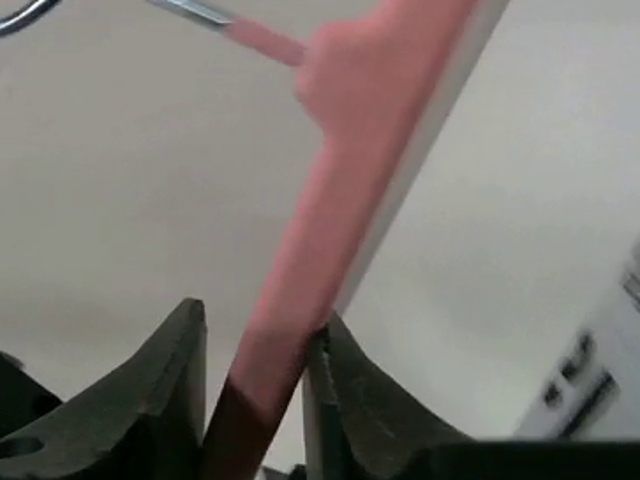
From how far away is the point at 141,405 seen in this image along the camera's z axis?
87mm

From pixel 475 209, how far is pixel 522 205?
61mm

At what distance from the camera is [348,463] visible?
0.07 metres

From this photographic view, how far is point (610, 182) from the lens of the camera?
51.1 centimetres

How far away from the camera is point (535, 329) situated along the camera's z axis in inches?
20.73

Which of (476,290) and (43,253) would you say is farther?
(43,253)

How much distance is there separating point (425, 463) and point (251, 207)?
743 mm

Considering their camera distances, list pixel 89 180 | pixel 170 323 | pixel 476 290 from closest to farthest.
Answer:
pixel 170 323 → pixel 476 290 → pixel 89 180

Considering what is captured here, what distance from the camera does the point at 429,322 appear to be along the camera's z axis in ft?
2.10

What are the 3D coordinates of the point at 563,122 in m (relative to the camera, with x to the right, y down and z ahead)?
(0.201, -0.097, 0.584)

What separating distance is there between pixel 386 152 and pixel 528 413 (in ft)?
1.44

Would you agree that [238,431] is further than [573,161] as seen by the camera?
No

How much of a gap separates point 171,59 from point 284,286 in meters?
0.63

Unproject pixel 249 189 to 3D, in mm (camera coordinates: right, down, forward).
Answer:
(-79, -56, 770)

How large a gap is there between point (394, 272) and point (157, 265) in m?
0.26

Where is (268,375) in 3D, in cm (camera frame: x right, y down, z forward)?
(-0.9, 2.4, 12.3)

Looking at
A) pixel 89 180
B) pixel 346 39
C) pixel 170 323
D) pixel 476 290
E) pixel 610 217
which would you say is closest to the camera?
pixel 346 39

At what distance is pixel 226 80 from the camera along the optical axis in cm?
72.2

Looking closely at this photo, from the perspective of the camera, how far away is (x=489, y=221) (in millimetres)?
619

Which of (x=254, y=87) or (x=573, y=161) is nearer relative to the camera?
(x=573, y=161)

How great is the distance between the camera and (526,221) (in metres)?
0.58

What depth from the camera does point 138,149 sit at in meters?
0.72

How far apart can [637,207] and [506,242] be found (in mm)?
127
